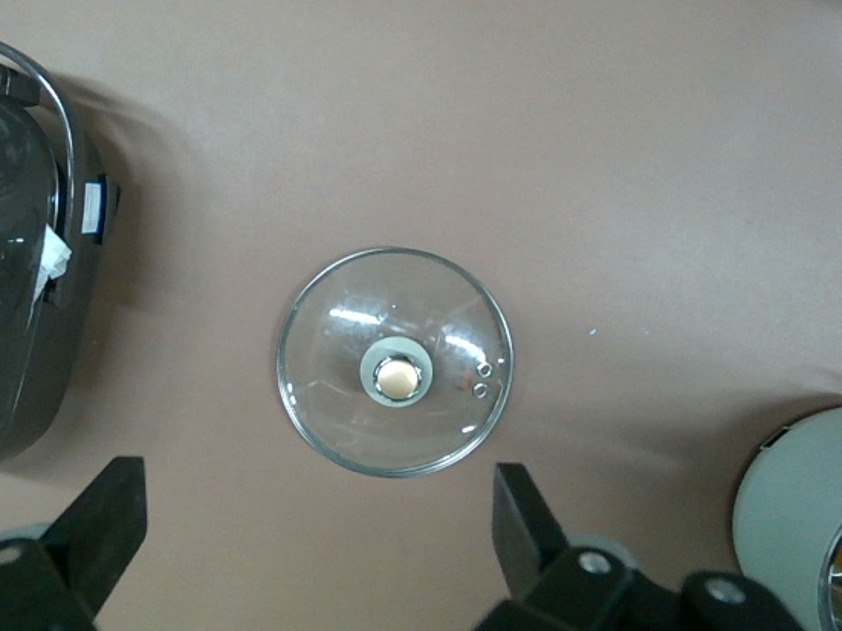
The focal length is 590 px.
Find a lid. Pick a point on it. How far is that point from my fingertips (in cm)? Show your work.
Where the fingertips would meet: at (320, 494), depth ~ 16.4 cm
Lid: at (395, 344), depth ~ 58.1 cm
Forward = object depth - fingertip depth = 58.1 - 16.4 = 41.7 cm
Right of the fingertips ~ 4.7 cm
Down from the fingertips ~ 1.0 cm
Distance = sqrt(forward**2 + right**2 + down**2) = sqrt(41.7**2 + 4.7**2 + 1.0**2) = 42.0 cm
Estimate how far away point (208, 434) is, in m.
0.624
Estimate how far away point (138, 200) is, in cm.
60.4
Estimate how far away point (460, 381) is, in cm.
61.3
